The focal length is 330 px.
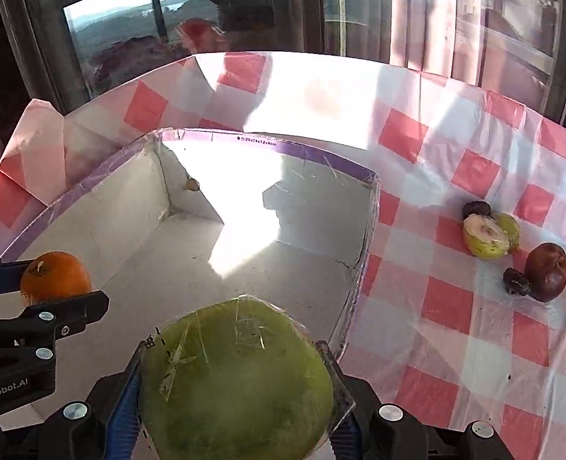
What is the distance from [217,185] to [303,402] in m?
0.302

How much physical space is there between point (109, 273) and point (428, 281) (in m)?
0.347

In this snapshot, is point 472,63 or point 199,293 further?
point 472,63

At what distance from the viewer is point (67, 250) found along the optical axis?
0.264 meters

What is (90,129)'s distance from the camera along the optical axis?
11.23 inches

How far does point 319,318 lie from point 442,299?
5.30 inches

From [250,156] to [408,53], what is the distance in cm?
47.8

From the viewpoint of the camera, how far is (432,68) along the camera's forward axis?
1.820 ft

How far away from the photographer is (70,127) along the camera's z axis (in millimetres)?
260

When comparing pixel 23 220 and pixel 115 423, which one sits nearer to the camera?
pixel 115 423

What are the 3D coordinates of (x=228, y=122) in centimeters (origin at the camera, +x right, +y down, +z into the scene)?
(-6.9, -14.7, 42.4)

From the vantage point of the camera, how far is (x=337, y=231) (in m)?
0.314

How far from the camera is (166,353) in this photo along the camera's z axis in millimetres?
93

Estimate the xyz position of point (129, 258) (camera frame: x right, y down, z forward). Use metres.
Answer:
(-0.176, 0.031, 0.345)

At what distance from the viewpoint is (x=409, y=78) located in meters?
0.344

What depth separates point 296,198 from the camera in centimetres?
31.7

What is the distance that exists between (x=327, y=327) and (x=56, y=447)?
255 millimetres

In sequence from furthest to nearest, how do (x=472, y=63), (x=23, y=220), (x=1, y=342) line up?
(x=472, y=63) → (x=23, y=220) → (x=1, y=342)

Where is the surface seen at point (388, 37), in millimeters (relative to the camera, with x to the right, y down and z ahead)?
(215, -373, 533)

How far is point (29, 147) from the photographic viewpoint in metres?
0.221

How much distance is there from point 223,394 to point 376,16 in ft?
2.199

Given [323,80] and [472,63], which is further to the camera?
[472,63]

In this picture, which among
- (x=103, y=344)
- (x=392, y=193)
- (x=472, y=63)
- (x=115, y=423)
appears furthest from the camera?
(x=472, y=63)
